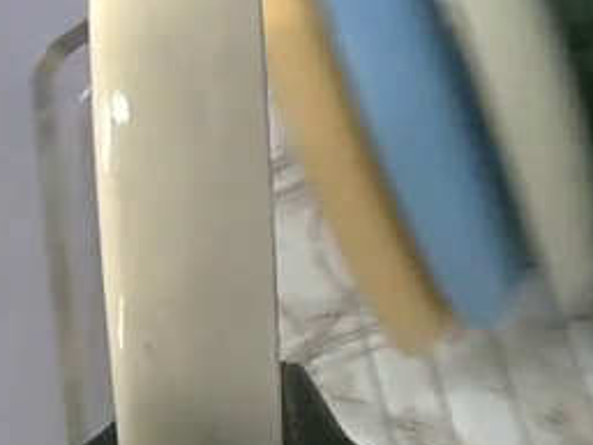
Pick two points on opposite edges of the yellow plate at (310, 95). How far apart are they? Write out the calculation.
Real size: about 2.1 cm
Edges: (293, 145), (357, 119)
Apparent size = sqrt((357 - 293)^2 + (145 - 119)^2) = 69 px
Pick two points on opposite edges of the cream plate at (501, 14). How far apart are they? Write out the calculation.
Real size: about 2.7 cm
Edges: (468, 64), (557, 33)
Apparent size = sqrt((557 - 468)^2 + (64 - 33)^2) = 94 px
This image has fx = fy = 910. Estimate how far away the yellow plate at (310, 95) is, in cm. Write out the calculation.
Distance from the camera = focal length * real size / apparent size = 910 * 2.1 / 69 = 27.7 cm
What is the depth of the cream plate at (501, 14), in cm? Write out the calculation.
Distance from the camera = focal length * real size / apparent size = 910 * 2.7 / 94 = 26.1 cm
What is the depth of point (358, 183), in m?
0.280
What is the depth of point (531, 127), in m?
0.263
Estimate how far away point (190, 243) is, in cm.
7.6
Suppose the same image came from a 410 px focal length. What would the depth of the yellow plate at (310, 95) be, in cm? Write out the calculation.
Distance from the camera = focal length * real size / apparent size = 410 * 2.1 / 69 = 12.5 cm
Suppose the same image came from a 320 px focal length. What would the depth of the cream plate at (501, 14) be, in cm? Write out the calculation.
Distance from the camera = focal length * real size / apparent size = 320 * 2.7 / 94 = 9.2 cm
